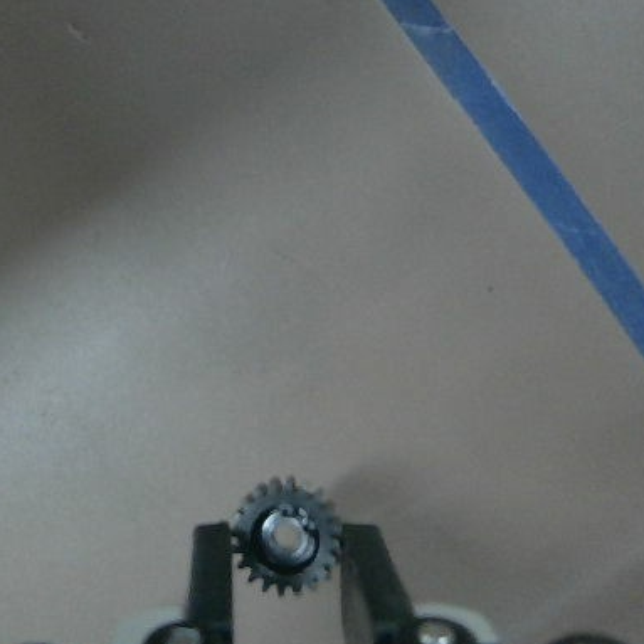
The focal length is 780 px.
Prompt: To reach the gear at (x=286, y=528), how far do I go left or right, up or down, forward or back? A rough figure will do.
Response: 0mm to the right, then 9mm up, then 1mm forward

